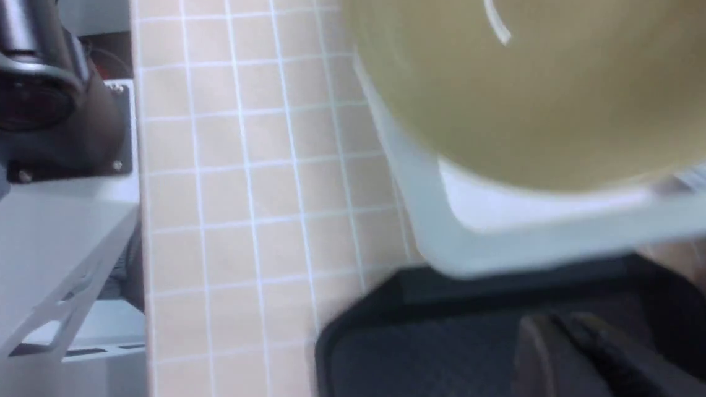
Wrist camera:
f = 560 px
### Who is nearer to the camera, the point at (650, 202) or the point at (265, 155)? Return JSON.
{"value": "point at (650, 202)"}

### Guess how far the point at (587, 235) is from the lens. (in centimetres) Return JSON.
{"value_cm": 30}

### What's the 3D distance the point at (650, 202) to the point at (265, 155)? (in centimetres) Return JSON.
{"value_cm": 28}

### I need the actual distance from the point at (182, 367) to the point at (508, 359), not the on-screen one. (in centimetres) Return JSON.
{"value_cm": 24}

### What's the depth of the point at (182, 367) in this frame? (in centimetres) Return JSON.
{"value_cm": 40}

